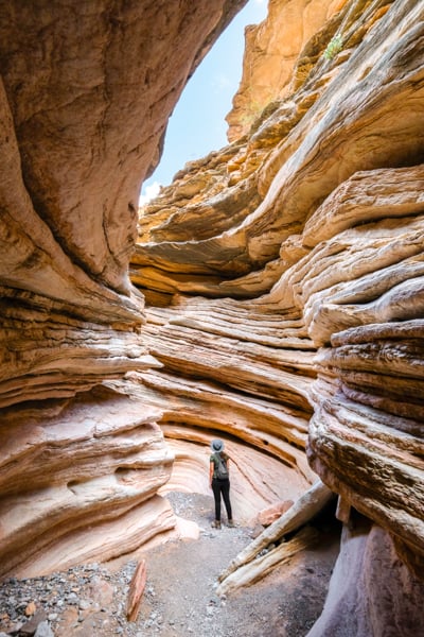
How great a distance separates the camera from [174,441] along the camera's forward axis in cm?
852

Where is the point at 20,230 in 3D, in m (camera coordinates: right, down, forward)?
(-1.52, -0.69, 2.11)

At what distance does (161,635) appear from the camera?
3209 mm

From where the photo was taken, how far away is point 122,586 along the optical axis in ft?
12.5

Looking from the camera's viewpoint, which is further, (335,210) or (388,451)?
(335,210)

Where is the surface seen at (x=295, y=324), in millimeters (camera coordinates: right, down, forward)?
(2237, 157, 7148)

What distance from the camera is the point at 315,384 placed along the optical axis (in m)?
5.09

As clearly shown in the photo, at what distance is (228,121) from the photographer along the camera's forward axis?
18.4 metres

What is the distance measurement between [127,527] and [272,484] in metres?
3.43

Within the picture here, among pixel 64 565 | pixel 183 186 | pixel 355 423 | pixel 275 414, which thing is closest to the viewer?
pixel 355 423

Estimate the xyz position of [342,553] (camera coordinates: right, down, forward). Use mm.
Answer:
(1577, 2828, 3203)

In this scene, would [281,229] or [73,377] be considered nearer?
[73,377]

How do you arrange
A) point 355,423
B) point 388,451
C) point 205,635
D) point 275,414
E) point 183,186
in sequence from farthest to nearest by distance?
1. point 183,186
2. point 275,414
3. point 205,635
4. point 355,423
5. point 388,451

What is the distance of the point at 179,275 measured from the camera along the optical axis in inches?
431

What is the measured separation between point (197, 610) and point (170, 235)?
974cm

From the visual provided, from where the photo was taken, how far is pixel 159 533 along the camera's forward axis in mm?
5094

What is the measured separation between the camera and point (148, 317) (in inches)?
408

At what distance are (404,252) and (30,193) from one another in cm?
390

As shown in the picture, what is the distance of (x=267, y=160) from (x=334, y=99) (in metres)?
2.11

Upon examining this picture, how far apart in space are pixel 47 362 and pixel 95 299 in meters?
1.07

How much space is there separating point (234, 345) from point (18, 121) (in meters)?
7.16

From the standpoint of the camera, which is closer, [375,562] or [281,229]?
[375,562]

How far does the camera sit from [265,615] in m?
3.27
